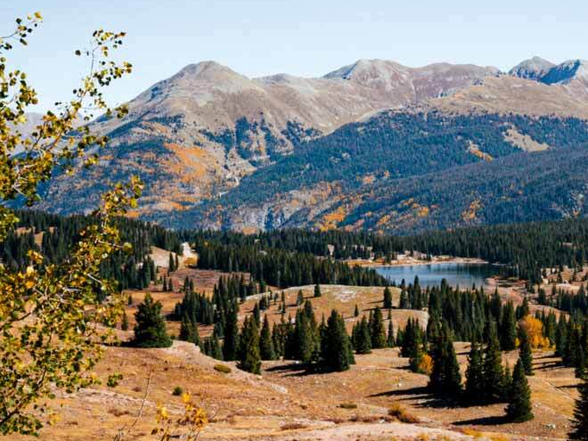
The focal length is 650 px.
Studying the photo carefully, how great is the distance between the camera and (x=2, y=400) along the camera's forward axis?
329 inches

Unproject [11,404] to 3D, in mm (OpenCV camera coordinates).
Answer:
(-3144, 2149, 8499)

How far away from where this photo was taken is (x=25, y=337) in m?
8.51

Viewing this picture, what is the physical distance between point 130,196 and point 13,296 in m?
1.83

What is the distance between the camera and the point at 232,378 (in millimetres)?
78688

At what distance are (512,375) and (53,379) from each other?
7292 cm

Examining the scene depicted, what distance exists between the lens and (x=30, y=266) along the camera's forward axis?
8.76m

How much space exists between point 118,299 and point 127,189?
158 cm

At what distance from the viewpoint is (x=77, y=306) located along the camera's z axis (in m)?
8.73

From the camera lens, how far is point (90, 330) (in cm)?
900

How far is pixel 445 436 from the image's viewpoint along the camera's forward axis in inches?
2328

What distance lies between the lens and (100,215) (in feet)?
31.0

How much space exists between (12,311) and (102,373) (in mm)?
68604

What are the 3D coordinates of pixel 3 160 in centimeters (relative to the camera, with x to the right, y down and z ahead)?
(-329, -70, 870)

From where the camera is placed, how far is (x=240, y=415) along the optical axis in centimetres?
6650

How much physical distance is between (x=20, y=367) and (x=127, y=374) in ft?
215

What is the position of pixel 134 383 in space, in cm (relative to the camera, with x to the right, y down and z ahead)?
(-1497, 1623, 6987)
